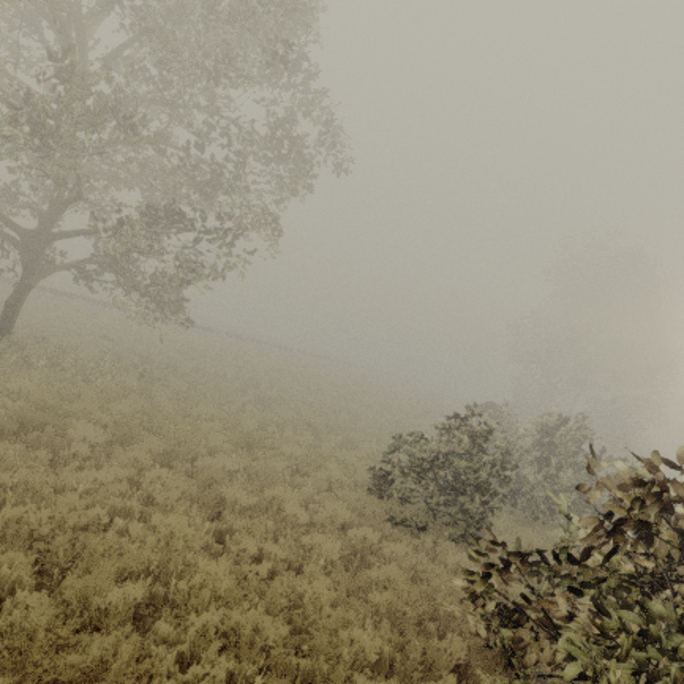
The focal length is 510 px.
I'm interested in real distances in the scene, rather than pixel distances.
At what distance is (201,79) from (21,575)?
12749 millimetres

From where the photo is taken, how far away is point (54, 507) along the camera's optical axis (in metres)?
6.74

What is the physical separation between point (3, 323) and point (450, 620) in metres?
15.0

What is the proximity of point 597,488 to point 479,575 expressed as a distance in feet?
4.92

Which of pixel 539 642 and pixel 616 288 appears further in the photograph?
pixel 616 288

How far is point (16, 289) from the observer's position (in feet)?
51.4

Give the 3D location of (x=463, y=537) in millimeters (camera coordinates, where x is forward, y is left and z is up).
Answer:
(10367, -2579, -4146)

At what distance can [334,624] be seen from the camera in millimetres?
6065

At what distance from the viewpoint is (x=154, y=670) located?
4.40m

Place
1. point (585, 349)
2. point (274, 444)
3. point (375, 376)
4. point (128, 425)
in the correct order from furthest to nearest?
point (375, 376) → point (585, 349) → point (274, 444) → point (128, 425)

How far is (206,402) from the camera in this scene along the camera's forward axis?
15.8 meters

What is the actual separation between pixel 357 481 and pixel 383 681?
8.16 m

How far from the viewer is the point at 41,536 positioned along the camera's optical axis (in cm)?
646

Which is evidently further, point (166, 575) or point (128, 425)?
point (128, 425)

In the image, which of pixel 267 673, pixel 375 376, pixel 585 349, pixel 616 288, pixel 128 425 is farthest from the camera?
pixel 375 376

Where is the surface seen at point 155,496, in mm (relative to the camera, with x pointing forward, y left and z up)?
(8486, 3045, -2578)

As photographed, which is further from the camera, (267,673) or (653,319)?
(653,319)

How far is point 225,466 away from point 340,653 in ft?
20.0

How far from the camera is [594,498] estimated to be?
4425 mm

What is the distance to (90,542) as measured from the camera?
6.01 meters

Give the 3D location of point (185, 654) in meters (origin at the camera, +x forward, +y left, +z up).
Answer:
(5.26, 1.60, -3.25)
